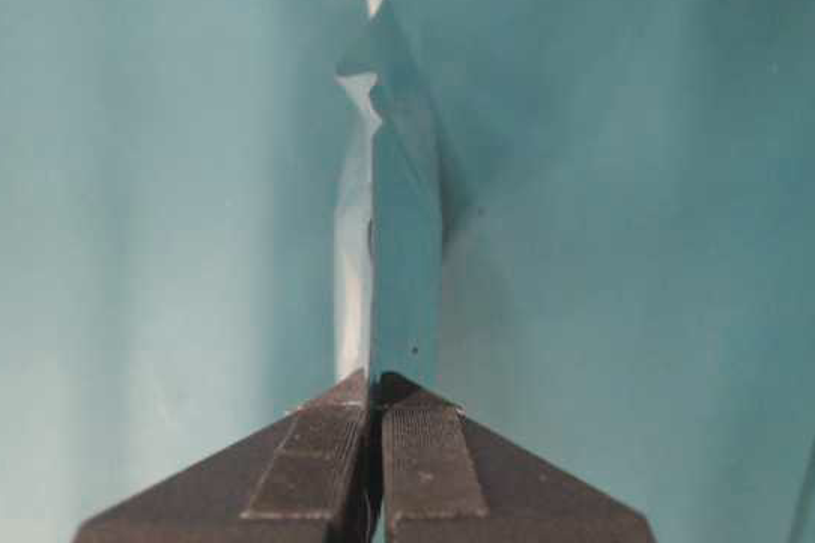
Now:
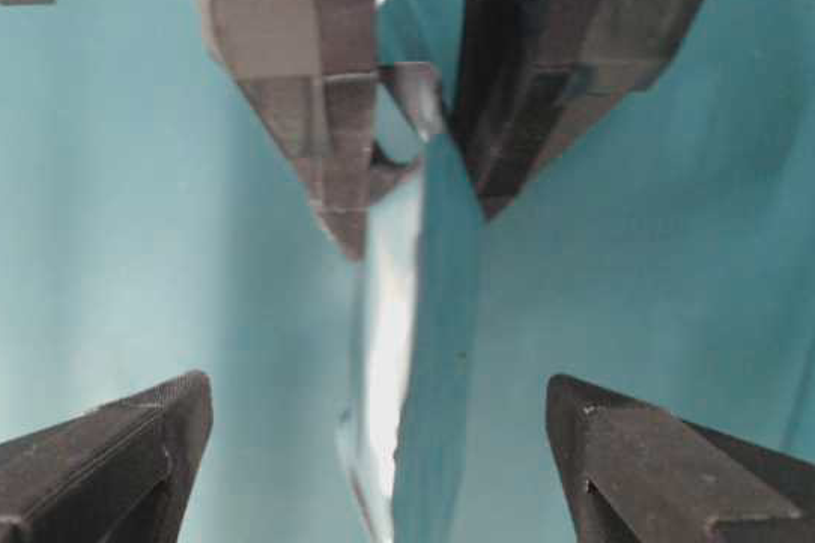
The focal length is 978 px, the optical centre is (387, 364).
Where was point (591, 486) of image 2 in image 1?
on the gripper
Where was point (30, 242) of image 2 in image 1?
[95, 259]
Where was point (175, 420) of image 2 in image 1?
on the gripper
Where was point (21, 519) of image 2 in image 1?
on the gripper
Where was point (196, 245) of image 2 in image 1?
[248, 261]
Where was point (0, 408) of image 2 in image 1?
[67, 415]
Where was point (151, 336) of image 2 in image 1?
[206, 346]
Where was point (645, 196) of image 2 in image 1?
[679, 209]
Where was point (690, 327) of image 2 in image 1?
[726, 336]
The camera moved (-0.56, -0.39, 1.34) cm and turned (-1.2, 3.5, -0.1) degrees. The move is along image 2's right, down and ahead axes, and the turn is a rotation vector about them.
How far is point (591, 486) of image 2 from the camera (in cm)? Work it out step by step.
Same point in image 1: it moves with the camera, so can't triangulate
Depth ≈ 13.1 cm
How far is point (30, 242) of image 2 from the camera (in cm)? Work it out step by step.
Same point in image 1: (95, 259)
Lens distortion: small
Without the rotation = (95, 259) rotated by (1.2, -3.5, 0.1) degrees = (28, 235)
Parallax in y = 235 - 242 = -7 px, too small to triangulate
Depth ≈ 29.3 cm
